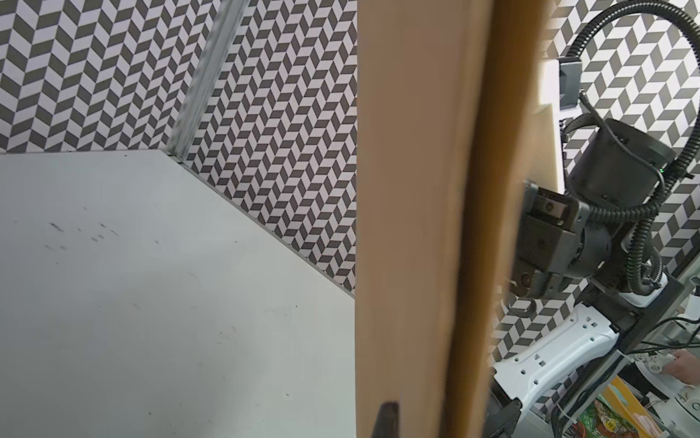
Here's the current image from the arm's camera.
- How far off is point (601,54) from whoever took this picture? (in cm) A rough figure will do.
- It's roughly 57 cm from the lens.
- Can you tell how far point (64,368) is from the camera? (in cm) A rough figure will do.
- It's roughly 39 cm from the lens.
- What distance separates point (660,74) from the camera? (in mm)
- It's roughly 552 mm from the lens.
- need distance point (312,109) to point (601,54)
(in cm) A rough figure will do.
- The distance is about 54 cm.
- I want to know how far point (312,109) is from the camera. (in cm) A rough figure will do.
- Roughly 76 cm.
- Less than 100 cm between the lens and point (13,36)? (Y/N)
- Y
